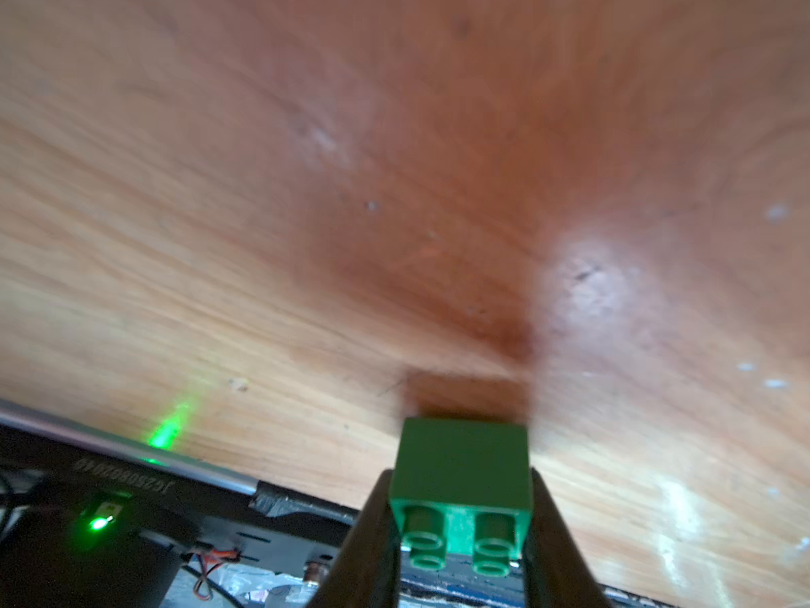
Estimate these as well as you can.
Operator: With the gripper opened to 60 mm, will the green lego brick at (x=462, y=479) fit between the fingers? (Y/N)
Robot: Y
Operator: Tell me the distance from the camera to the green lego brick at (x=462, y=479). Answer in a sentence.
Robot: The distance between the lens and the green lego brick at (x=462, y=479) is 80 mm.
